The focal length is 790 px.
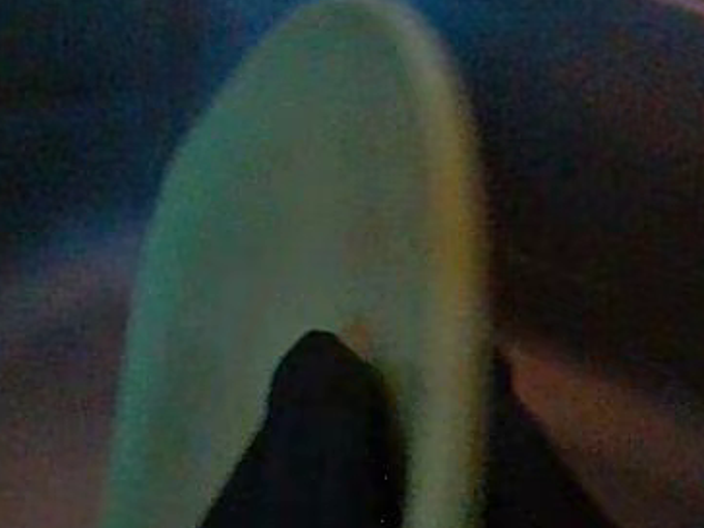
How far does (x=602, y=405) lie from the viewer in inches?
12.41

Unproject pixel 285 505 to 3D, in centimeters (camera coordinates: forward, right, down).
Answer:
(6.2, -0.5, 2.0)

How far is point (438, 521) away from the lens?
62 millimetres

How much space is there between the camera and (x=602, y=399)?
0.32m

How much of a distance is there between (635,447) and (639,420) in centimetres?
1.1

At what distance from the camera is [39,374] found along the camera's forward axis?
30.3 cm

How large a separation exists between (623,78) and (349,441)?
0.21 meters

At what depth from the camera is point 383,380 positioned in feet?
0.27

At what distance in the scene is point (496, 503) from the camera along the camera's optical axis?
0.206 feet

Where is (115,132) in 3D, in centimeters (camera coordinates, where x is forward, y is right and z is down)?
(30.6, -9.3, -5.1)

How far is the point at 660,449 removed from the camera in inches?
12.14

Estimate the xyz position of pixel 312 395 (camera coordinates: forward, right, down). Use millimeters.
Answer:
(73, -4, 13)

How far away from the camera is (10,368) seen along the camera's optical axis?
303 mm

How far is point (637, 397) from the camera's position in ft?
1.02

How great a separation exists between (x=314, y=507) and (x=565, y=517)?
20mm
